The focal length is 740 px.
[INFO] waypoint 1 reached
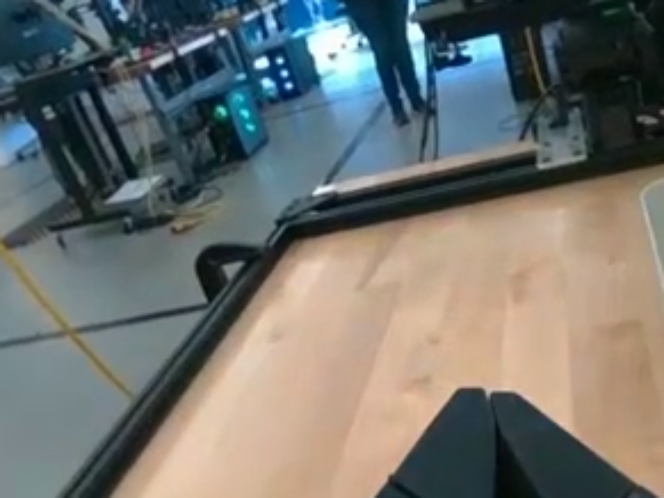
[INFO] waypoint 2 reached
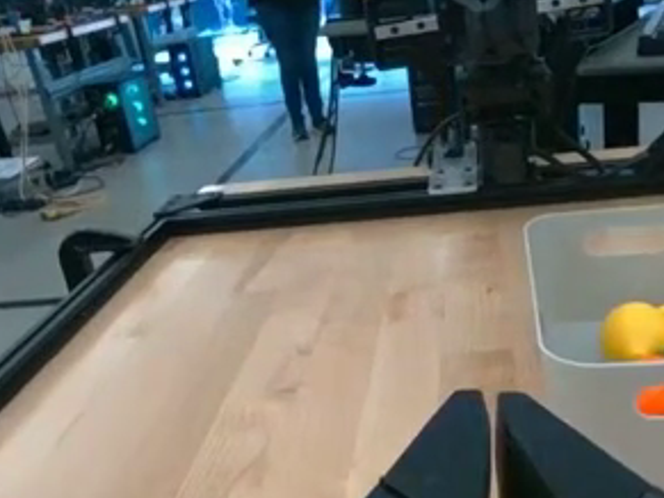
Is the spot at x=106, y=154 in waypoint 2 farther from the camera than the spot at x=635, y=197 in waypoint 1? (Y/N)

Y

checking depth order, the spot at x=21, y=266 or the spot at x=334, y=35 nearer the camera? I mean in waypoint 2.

spot at x=334, y=35

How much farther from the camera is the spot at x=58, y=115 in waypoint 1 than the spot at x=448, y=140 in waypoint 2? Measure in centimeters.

445.0

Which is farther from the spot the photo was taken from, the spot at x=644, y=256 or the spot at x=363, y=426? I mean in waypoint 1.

spot at x=644, y=256

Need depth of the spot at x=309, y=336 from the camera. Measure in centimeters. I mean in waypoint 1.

62.2

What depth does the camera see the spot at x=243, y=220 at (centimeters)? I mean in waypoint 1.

441.5

